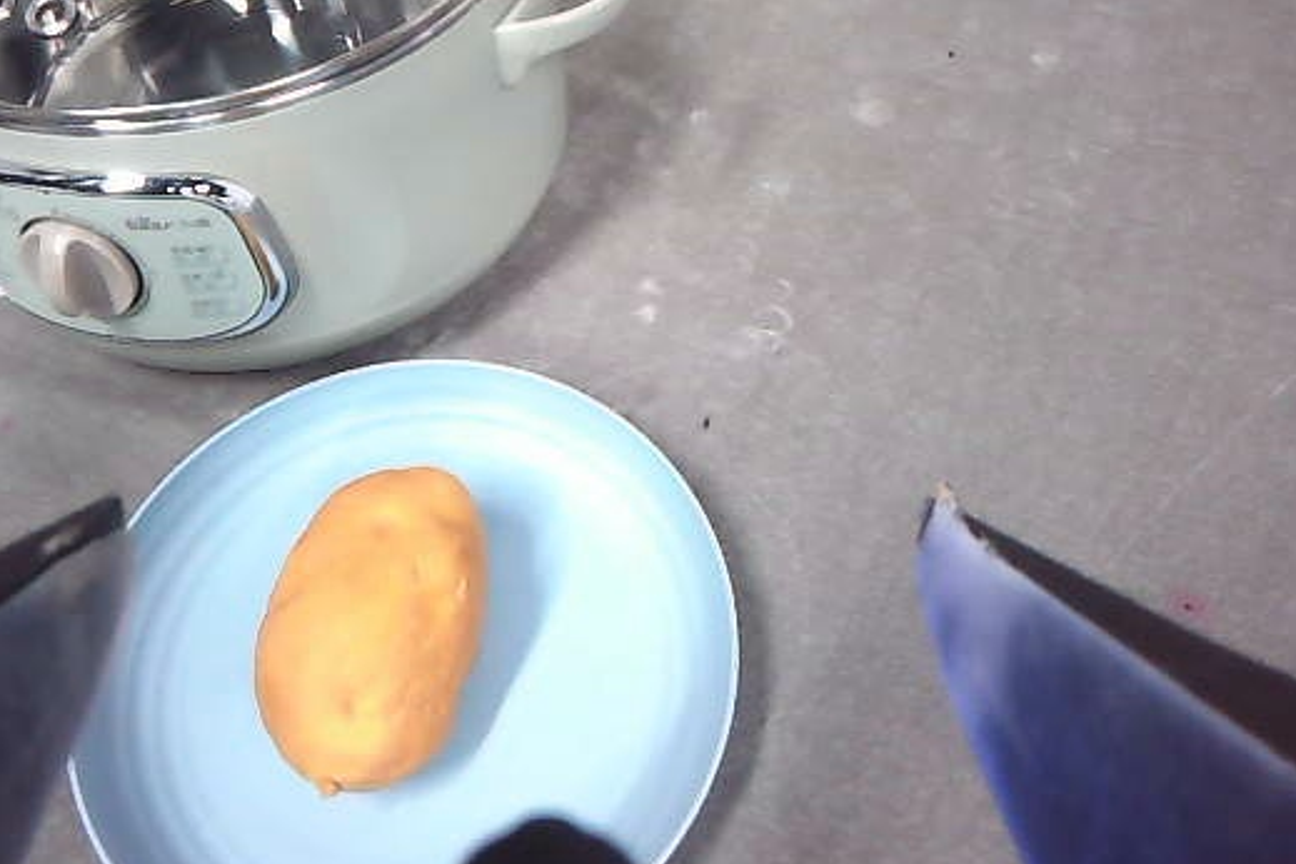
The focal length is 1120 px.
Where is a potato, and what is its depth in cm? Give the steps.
Position in the image: (373, 623)
Edges: (317, 788), (427, 467)
Apparent span = √((427 - 317)² + (788 - 467)²) = 339 px
Real span ≈ 9.4 cm
Depth = focal length · real span / apparent span = 1120 · 9.4 / 339 = 31.1 cm
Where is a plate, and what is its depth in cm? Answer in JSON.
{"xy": [640, 568], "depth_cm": 36.6}
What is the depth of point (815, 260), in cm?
45.2
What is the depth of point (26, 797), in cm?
9.9
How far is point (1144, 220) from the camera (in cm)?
45.0
